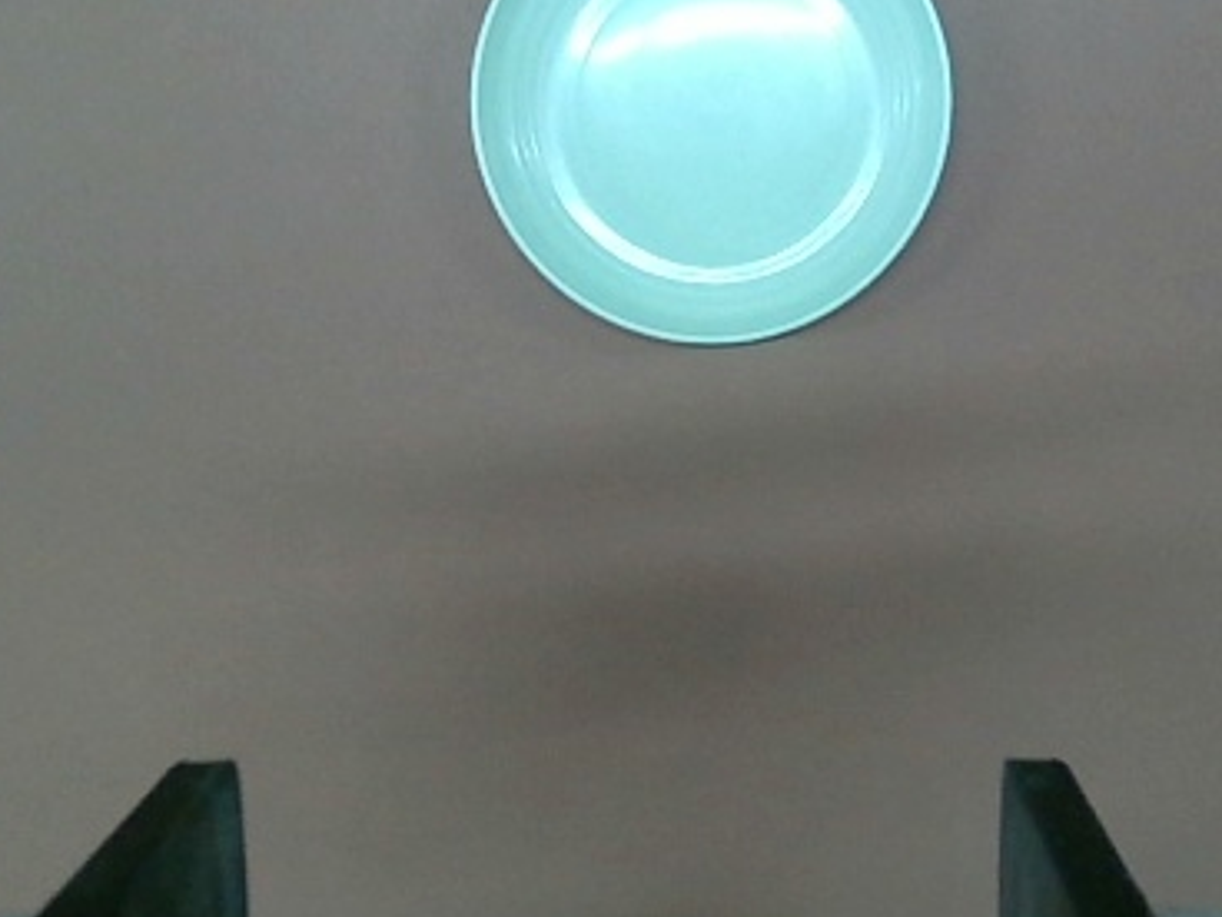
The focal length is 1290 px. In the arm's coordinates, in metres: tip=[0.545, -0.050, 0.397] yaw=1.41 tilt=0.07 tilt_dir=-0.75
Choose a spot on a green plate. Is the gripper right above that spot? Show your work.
Green plate: pixel (708, 98)
Spot straight below the gripper: (719, 317)
Error right in the image ≈ -0.003 m
Error up in the image ≈ 0.092 m
Image right, in the arm's axes = (cos(yaw), sin(yaw)) = (cos(1.41), sin(1.41)) = (0.160, 0.987)
Image up, in the arm's axes = (-sin(yaw), cos(yaw)) = (-0.987, 0.160)
Move = error right · image right + error up · image up = -0.003 · (0.160, 0.987) + 0.092 · (-0.987, 0.160) = (-0.091, 0.012) m
New position = tip + move = (0.545, -0.050) + (-0.091, 0.012) = (0.454, -0.038) m
Length of the move = √((-0.091)² + 0.012²) = 0.092 m
Lined up (within 0.02 m)? 0.092 ≥ 0.02, so no
